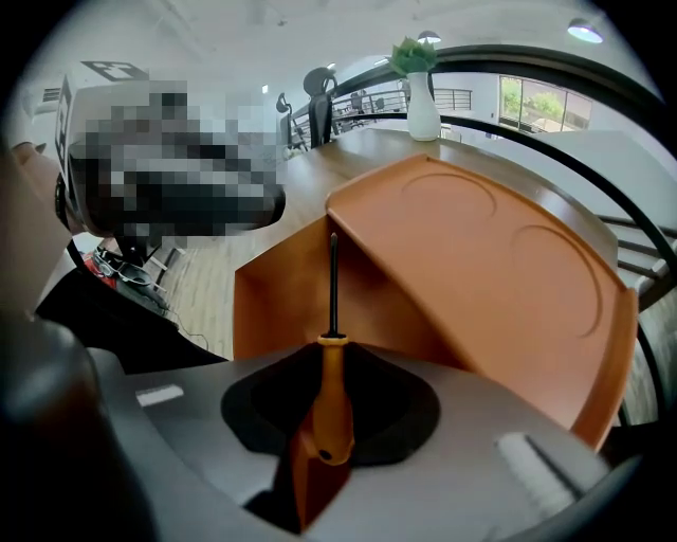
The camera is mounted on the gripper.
point column 390, row 161 camera range: 35.8 centimetres.
range to point column 467, row 149: 30.3 centimetres.
depth to point column 434, row 141: 37.6 centimetres.
viewer distance to point column 478, row 213: 10.3 centimetres.
